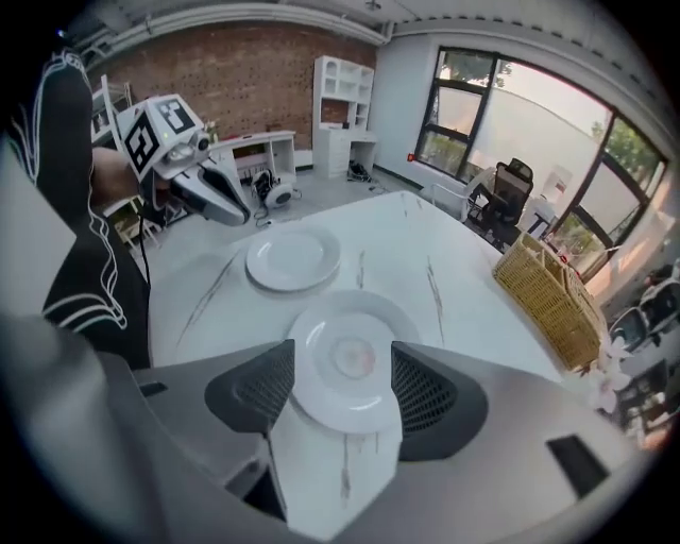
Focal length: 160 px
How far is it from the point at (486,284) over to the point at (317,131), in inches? In the real scene, the point at (486,284) and the point at (317,131) are separated by 123.8 inches, point to point.
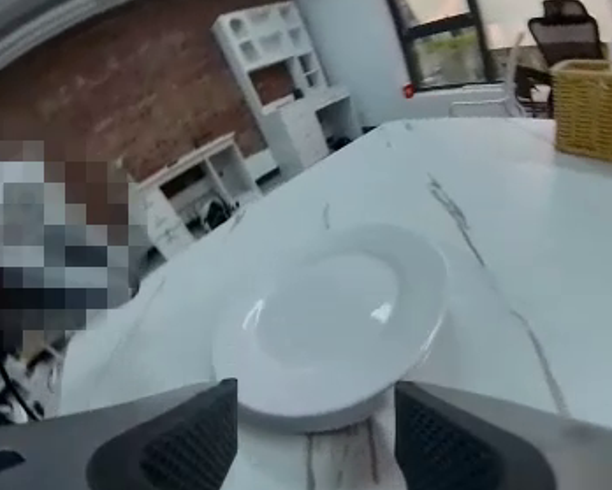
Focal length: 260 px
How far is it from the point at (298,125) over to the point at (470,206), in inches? In the real scene, the point at (298,125) and the point at (470,206) are separated by 114.3 inches, point to point.
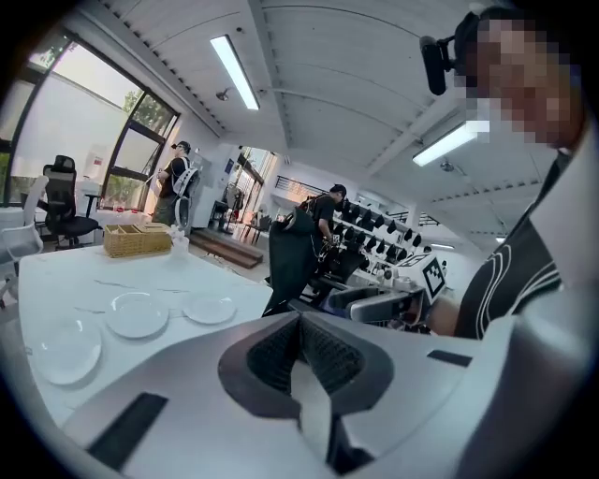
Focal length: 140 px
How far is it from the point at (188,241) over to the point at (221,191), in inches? In the real scene, the point at (188,241) and the point at (221,191) are separated by 153.4 inches, point to point.
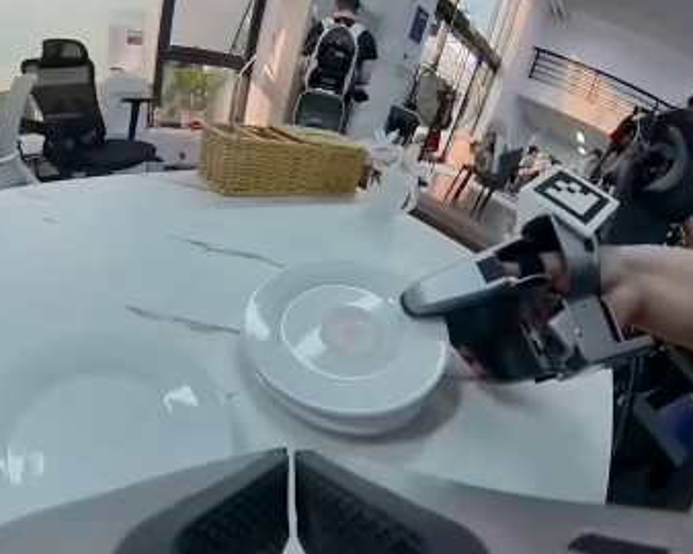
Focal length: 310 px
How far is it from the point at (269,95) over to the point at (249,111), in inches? In the real scene, the point at (269,95) and the point at (249,111) are separated by 14.3 inches, point to point.
